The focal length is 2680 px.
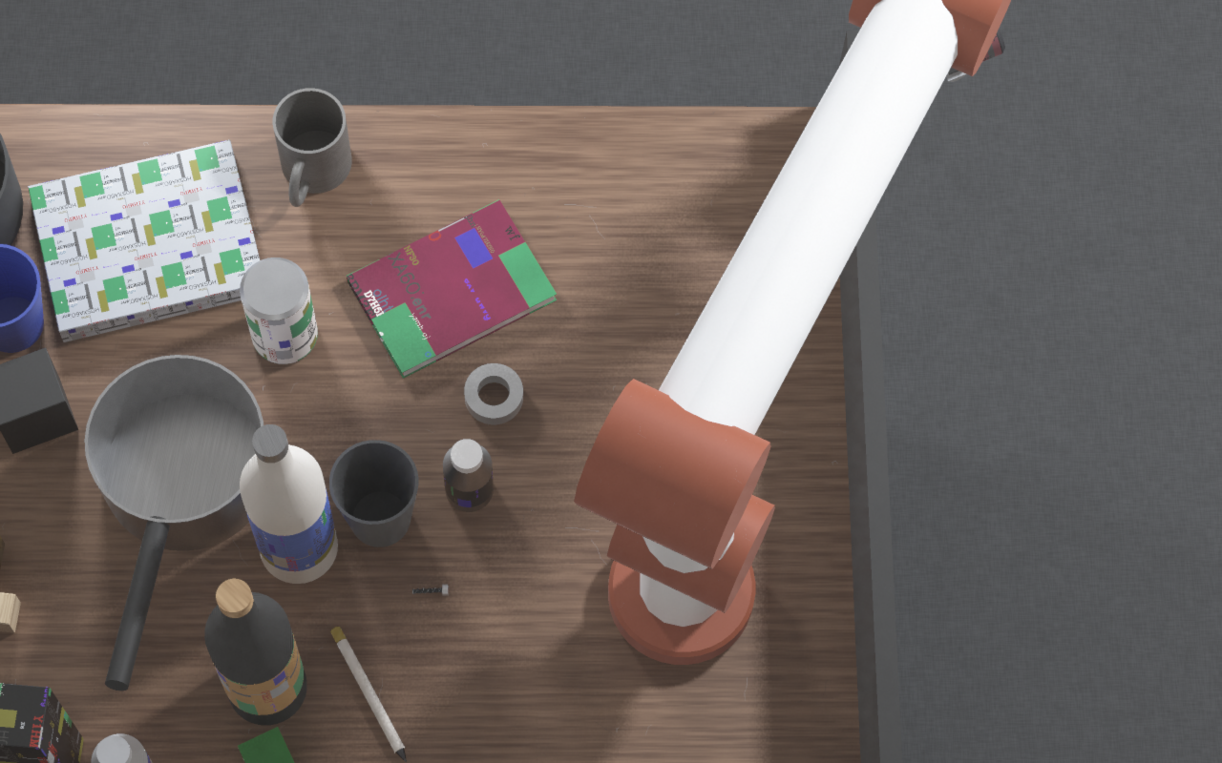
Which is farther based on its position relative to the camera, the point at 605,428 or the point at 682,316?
the point at 682,316

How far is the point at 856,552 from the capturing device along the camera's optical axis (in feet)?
8.465

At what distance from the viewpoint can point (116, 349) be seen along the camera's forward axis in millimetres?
2682

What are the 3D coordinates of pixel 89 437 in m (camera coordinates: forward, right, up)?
(2.552, -0.496, -0.053)

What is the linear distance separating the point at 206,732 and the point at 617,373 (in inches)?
21.12

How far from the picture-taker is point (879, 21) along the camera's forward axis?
223.9 centimetres

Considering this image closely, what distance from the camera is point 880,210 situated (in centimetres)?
369.3

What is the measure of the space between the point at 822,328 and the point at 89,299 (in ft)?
2.407

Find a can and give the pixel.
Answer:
(279,310)

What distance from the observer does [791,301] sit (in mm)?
2105

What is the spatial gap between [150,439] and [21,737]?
0.399 m

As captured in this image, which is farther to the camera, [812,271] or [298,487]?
[298,487]

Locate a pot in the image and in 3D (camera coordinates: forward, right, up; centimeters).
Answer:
(169, 469), at (263.3, -43.3, -8.7)

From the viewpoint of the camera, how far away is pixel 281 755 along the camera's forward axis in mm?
2494

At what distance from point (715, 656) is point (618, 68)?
1383 millimetres

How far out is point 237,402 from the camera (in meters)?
2.637

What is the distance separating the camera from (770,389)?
2.089m

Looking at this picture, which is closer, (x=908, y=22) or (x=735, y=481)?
(x=735, y=481)

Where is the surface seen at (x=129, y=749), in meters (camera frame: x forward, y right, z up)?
(2.423, -0.435, -0.332)
